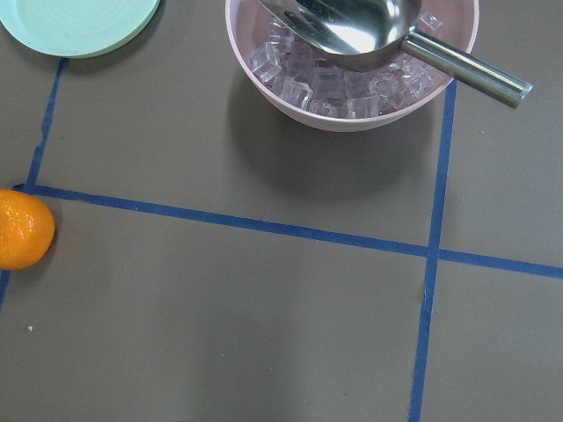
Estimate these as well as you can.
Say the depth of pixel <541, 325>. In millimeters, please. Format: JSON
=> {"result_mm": 370}
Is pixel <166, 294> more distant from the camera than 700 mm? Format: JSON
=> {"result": false}
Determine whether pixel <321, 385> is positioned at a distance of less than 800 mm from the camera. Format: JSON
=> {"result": true}
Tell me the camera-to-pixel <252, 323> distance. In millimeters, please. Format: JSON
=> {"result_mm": 380}
